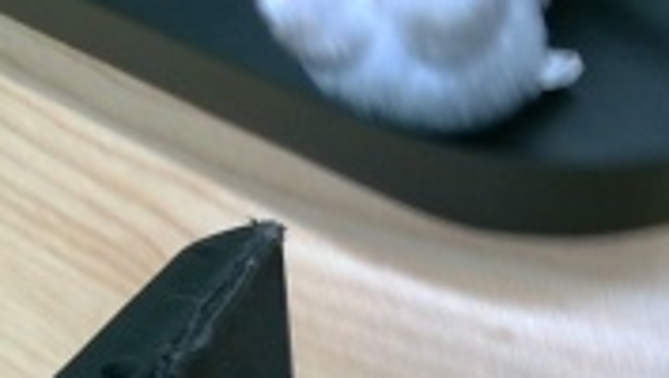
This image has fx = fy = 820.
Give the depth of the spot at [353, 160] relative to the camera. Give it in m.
around 0.179m

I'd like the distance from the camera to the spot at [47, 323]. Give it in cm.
around 18.7cm

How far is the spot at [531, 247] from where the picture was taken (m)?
around 0.171m

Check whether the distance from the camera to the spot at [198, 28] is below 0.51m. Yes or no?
yes

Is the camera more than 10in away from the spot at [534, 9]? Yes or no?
no

